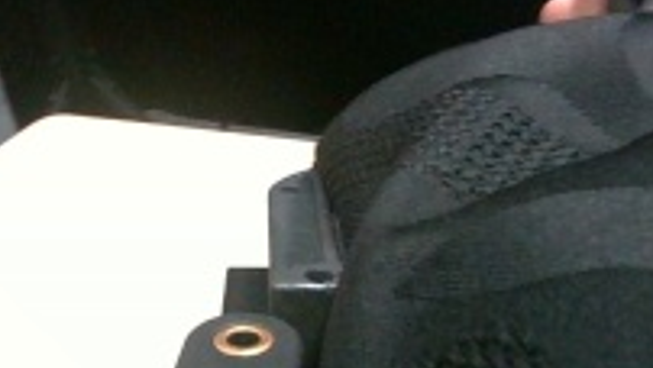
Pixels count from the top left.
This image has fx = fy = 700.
Depth estimate for the spot at pixel column 418, row 214, please.
[A] 8.0 cm
[B] 13.9 cm
Answer: A
By what amount is the spot at pixel column 4, row 347 deeper than the spot at pixel column 431, row 292?
[A] 97.0 cm
[B] 159.9 cm
[C] 58.9 cm
[D] 35.7 cm
Answer: D
What's the distance to the spot at pixel column 289, row 108 from the camera position?
[A] 200.8 cm
[B] 59.3 cm
[C] 109.1 cm
Answer: C
Depth estimate for the spot at pixel column 172, row 250, please.
[A] 50.6 cm
[B] 97.4 cm
[C] 26.3 cm
Answer: A
Estimate how far from the lens the spot at pixel column 75, row 366 is.
[A] 328.4 cm
[B] 41.0 cm
[C] 164.2 cm
[D] 82.1 cm
Answer: B
